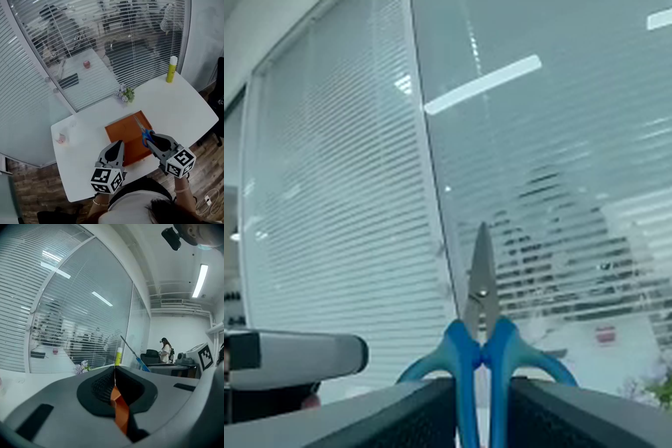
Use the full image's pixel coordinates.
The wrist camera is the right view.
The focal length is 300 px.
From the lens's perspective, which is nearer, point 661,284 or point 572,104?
point 661,284

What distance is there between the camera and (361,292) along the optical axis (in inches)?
33.09

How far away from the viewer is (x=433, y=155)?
742 mm

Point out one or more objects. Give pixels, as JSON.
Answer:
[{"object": "scissors", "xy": [480, 286]}]

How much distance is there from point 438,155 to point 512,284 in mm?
358

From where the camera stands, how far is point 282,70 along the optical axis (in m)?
1.27

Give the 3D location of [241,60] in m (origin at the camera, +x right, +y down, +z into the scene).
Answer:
(-1.265, -0.963, 1.531)

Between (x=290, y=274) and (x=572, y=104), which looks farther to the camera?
(x=290, y=274)

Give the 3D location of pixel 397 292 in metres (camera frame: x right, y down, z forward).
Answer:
(-0.132, 0.176, 0.767)

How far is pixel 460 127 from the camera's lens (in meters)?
0.71

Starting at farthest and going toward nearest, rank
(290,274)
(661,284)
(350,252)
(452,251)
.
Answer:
(290,274), (350,252), (452,251), (661,284)

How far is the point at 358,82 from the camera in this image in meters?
0.94

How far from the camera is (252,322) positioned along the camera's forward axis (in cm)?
122.5

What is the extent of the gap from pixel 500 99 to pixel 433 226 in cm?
33.7

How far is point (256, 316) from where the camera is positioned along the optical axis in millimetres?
1205

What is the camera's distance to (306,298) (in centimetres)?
99.3

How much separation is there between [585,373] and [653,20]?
75.0cm

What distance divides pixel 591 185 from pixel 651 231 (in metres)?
0.14
